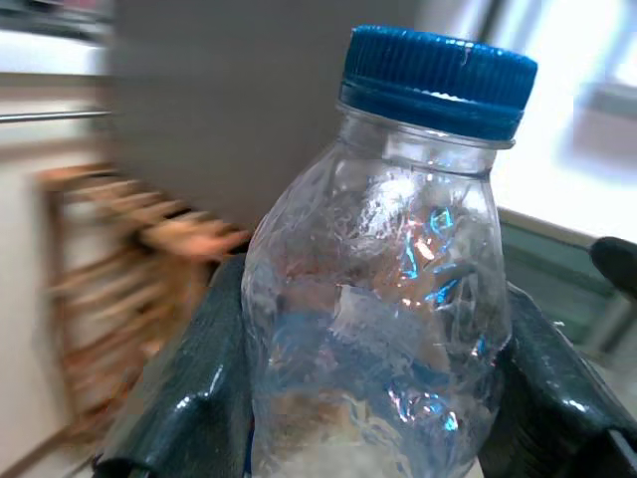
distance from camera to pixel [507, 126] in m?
0.062 metres
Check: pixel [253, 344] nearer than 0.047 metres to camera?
no
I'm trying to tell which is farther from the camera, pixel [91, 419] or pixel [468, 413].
pixel [91, 419]
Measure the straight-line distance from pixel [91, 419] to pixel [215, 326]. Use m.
0.987 metres
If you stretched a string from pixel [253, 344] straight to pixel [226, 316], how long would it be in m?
0.008 metres
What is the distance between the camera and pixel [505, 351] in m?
0.066 metres
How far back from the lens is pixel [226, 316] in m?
0.069 metres
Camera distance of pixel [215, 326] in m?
0.067 metres
